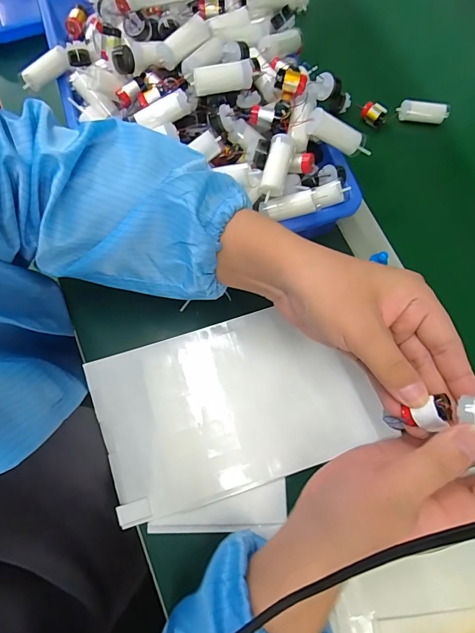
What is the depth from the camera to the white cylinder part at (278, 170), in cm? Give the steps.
Opposite edges: (285, 134), (267, 199)
Actual span across the line of sight: about 5.8 cm
Span in pixels = sqrt((285 - 267)^2 + (199 - 134)^2) = 67 px
Focal length: about 390 px
Distance = focal length * actual span / span in pixels = 390 * 5.8 / 67 = 33.8 cm
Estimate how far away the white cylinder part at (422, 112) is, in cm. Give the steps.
Opposite edges: (395, 110), (449, 114)
Actual span across the line of sight: about 6.3 cm
Span in pixels = sqrt((449 - 395)^2 + (114 - 110)^2) = 54 px
Distance = focal length * actual span / span in pixels = 390 * 6.3 / 54 = 45.5 cm
